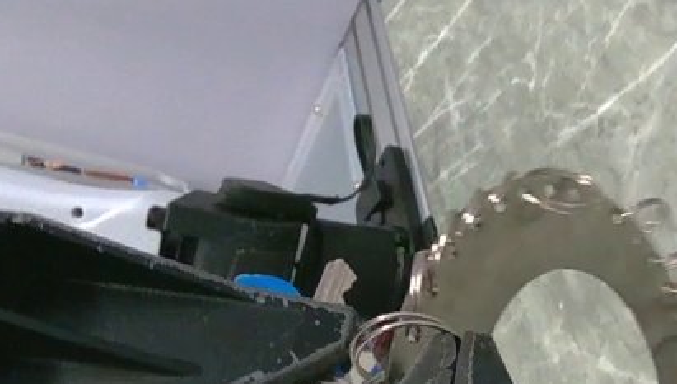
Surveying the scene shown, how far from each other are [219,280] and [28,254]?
41 mm

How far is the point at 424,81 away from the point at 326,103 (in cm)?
20.9

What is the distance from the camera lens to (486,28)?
0.436 metres

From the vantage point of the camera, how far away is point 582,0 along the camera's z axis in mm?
346

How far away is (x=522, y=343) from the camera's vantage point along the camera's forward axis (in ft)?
1.104

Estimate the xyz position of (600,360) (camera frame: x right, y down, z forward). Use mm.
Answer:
(109, 70, 281)

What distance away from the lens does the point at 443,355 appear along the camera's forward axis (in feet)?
0.402

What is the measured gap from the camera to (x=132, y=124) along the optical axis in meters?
0.748

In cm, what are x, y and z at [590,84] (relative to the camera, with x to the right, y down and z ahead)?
(11.8, -5.1, 32.6)

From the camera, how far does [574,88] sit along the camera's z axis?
0.337 metres

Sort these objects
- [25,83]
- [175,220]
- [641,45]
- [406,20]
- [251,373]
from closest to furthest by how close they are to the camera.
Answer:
[251,373] → [641,45] → [175,220] → [406,20] → [25,83]

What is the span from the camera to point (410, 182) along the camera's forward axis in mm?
496

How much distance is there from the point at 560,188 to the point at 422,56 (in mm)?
367

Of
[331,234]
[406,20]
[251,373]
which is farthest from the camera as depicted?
[406,20]

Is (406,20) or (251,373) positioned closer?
(251,373)

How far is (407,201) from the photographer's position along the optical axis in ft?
1.572

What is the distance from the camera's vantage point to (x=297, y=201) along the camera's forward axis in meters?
0.419

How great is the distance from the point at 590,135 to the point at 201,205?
20.4cm

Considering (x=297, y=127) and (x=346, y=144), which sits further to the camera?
(x=297, y=127)

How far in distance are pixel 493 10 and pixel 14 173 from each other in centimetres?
27.7

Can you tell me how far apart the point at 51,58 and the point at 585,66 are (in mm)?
511

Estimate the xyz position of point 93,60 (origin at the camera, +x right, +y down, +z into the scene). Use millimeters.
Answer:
(-208, -113, 697)

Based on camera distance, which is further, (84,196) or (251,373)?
(84,196)
